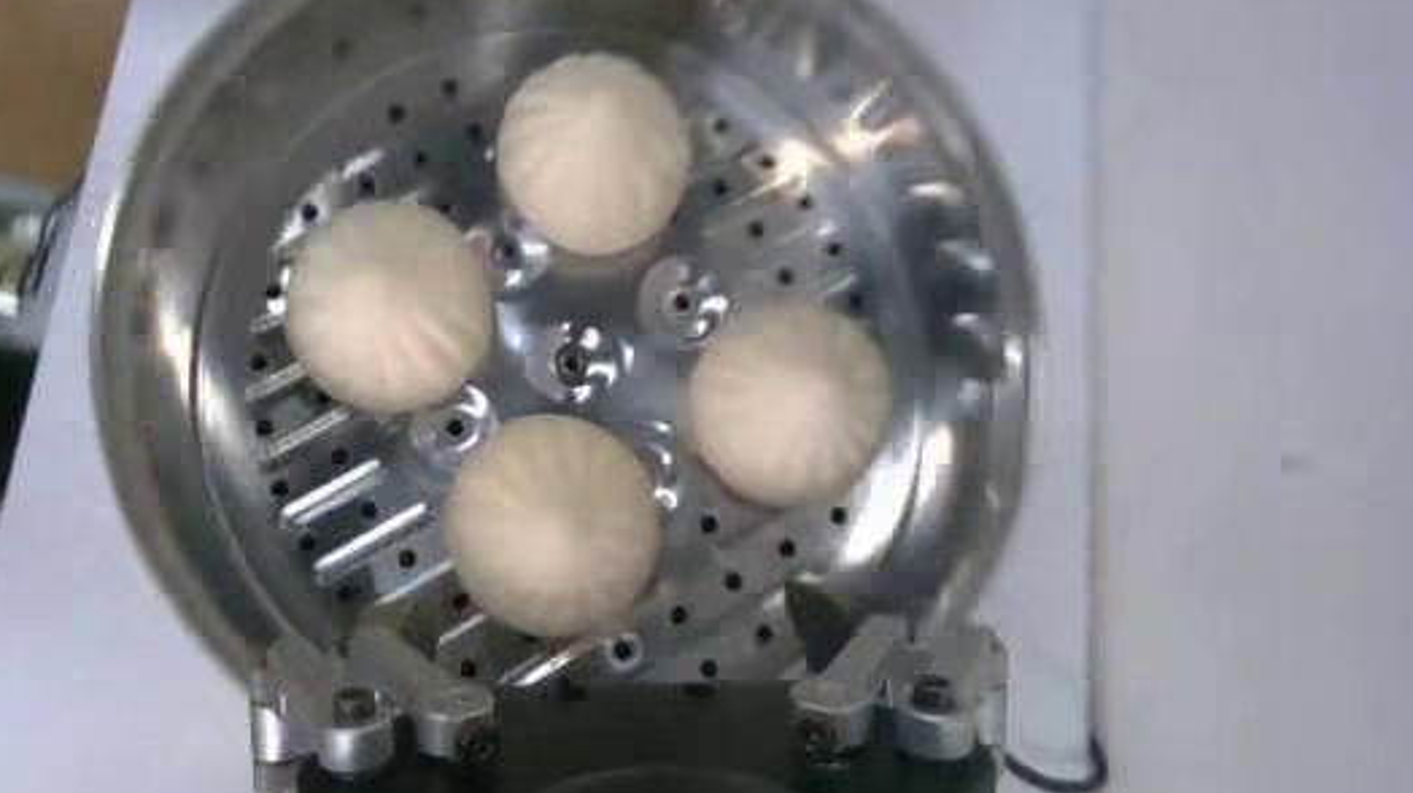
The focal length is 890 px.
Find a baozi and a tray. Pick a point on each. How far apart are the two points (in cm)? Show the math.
Baozi: at (591, 152), depth ~ 31.4 cm
Tray: at (570, 365), depth ~ 34.6 cm
Offset in the image plane ~ 7.4 cm
Depth offset = 34.6 - 31.4 = 3.2 cm
Total distance = sqrt(offset in the image plane**2 + depth offset**2) = sqrt(7.4**2 + 3.2**2) = 8.1 cm
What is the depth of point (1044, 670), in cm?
48.6
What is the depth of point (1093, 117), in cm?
55.2
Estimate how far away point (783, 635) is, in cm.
33.2
